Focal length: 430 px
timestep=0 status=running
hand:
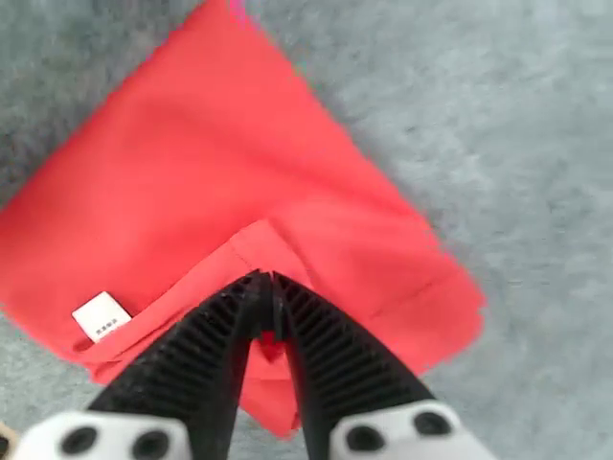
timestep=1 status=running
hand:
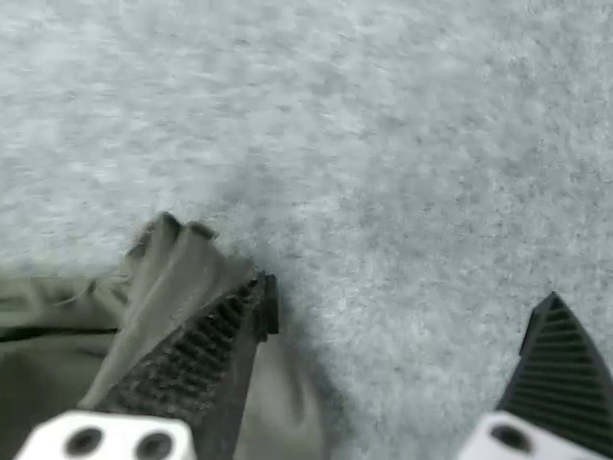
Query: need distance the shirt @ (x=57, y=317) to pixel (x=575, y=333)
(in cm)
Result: 15.9 cm.
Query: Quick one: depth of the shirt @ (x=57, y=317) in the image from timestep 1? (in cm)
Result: 15.5 cm.
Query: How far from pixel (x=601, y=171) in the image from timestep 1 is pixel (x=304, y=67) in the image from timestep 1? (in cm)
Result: 12.8 cm.
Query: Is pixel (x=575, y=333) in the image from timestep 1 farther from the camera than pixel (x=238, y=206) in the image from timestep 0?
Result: No.
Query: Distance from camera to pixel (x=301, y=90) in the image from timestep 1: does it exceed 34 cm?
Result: No.
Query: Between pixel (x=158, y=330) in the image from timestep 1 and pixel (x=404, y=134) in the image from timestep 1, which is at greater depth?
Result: Pixel (x=404, y=134) in the image from timestep 1.
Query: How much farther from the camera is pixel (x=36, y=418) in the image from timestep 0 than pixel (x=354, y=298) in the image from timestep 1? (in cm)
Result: 5.0 cm.
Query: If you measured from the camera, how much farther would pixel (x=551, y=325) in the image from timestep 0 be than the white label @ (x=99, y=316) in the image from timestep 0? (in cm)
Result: 3.3 cm.
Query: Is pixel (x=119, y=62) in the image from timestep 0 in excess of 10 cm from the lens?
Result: Yes.
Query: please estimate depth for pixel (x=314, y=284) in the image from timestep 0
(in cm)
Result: 19.7 cm.
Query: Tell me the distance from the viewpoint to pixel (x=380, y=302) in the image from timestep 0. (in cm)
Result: 20.2 cm.
